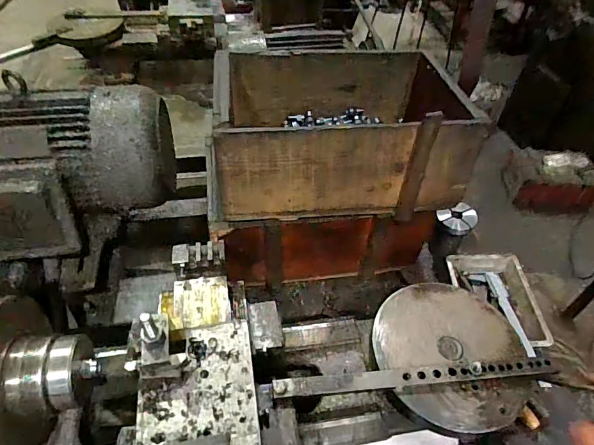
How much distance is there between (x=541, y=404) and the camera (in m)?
0.602

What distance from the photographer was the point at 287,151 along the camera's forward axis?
0.521 metres

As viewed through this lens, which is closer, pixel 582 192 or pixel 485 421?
pixel 485 421

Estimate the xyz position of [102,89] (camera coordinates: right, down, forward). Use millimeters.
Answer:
(-287, -197, 612)

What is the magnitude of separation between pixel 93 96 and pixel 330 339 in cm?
48.0

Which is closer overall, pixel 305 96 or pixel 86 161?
pixel 86 161

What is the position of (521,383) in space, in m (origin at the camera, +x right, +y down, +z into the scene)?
(0.264, 0.189, 0.484)

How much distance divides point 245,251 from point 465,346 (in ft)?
1.115

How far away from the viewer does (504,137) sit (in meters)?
2.177

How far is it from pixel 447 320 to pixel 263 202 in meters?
0.290

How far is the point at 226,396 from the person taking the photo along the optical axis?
1.331 ft

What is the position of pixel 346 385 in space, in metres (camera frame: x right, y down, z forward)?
(0.055, 0.179, 0.455)

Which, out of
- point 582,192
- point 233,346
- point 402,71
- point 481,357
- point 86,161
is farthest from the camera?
point 582,192

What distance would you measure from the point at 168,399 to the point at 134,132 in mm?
363

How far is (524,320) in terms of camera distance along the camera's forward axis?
0.698m

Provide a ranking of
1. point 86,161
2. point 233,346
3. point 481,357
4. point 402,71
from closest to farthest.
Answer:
point 233,346 → point 481,357 → point 86,161 → point 402,71

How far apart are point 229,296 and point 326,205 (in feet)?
0.606

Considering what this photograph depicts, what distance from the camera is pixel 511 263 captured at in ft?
2.399

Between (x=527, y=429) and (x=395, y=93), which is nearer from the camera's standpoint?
(x=527, y=429)

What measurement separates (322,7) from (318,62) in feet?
1.869

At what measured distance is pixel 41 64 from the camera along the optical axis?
4.223 feet

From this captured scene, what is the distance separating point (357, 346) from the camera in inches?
21.29

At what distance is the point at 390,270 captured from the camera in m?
0.742
